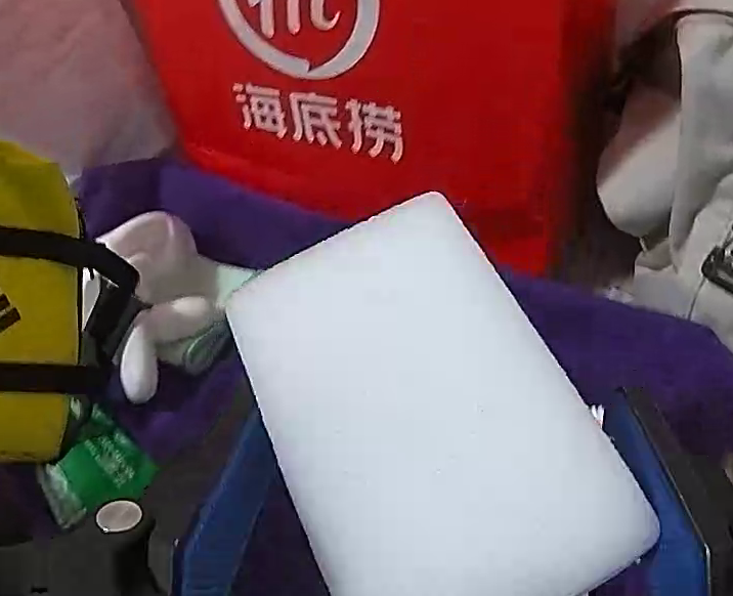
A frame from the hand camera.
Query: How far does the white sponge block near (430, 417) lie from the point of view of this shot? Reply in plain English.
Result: The white sponge block near (430, 417) has a depth from the camera of 10.0 centimeters.
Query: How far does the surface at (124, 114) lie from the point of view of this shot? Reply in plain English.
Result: The surface at (124, 114) has a depth from the camera of 36.1 centimeters.
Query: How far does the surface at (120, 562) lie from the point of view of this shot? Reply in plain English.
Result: The surface at (120, 562) has a depth from the camera of 7.3 centimeters.
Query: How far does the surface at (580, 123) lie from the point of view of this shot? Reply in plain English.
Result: The surface at (580, 123) has a depth from the camera of 26.2 centimeters.
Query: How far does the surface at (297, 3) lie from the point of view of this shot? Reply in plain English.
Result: The surface at (297, 3) has a depth from the camera of 24.6 centimeters.
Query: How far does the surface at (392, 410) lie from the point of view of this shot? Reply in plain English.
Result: The surface at (392, 410) has a depth from the camera of 10.2 centimeters.
